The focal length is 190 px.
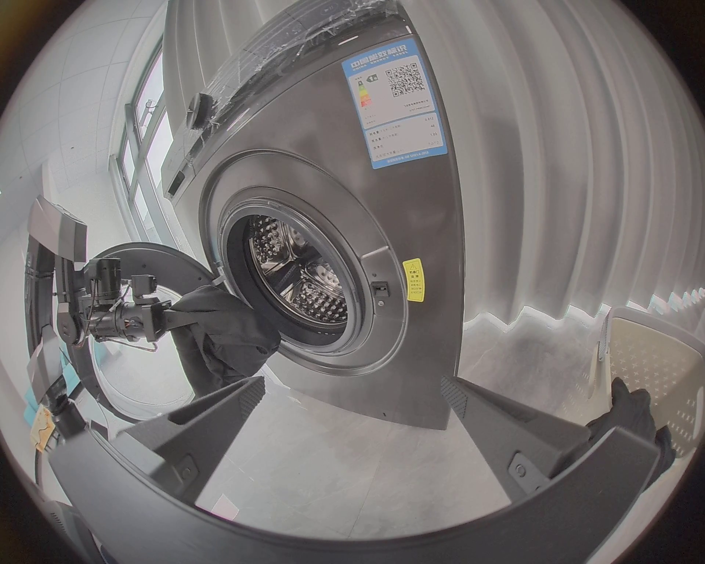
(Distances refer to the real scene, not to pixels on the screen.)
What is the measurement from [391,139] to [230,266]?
38.3 centimetres

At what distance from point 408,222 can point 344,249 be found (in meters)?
0.087

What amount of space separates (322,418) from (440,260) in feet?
1.993

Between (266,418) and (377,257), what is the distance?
712mm

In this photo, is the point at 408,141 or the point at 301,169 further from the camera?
the point at 301,169

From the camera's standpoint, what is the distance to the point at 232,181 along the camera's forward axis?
0.239 meters

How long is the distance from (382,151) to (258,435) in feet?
2.668

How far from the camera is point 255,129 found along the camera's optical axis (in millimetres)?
173

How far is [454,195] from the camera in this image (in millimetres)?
144

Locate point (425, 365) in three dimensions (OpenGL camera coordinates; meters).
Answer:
(0.113, -0.131, -0.272)

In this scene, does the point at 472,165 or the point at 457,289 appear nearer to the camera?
the point at 457,289

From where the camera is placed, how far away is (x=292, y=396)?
0.628 metres

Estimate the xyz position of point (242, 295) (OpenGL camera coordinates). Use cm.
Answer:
(-25.7, -3.0, -40.4)

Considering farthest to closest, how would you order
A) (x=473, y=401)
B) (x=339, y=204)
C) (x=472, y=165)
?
1. (x=472, y=165)
2. (x=339, y=204)
3. (x=473, y=401)

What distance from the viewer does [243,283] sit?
1.337ft

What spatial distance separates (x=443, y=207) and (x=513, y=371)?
0.629 m

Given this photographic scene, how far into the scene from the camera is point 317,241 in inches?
9.15

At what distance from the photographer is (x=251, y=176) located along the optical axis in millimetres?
221

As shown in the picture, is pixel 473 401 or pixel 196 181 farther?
pixel 196 181

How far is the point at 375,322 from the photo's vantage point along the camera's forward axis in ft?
0.891

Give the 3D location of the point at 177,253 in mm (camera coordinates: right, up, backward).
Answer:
(-381, 62, -320)

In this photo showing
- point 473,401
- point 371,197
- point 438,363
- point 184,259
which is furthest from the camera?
point 184,259

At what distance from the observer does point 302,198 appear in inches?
8.38
